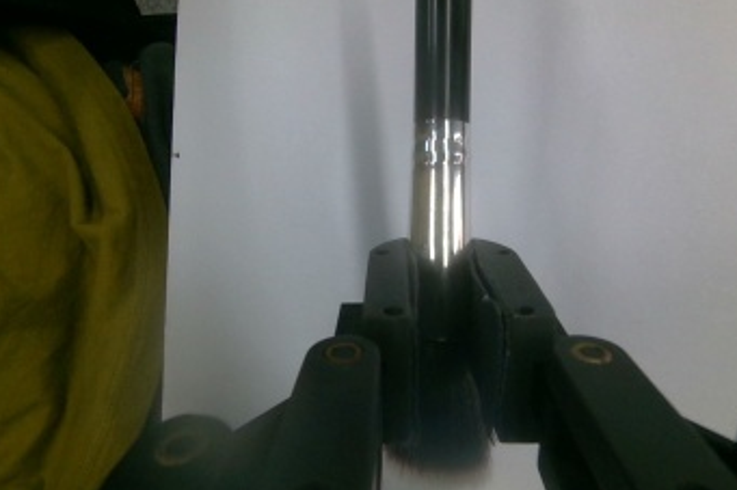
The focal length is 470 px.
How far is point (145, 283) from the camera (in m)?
0.240
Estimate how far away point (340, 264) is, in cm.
17.0
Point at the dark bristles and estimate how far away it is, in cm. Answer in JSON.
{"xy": [446, 439], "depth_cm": 8.5}
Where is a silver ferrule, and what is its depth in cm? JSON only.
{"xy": [439, 175], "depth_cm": 8.3}
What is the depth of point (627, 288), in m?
0.165
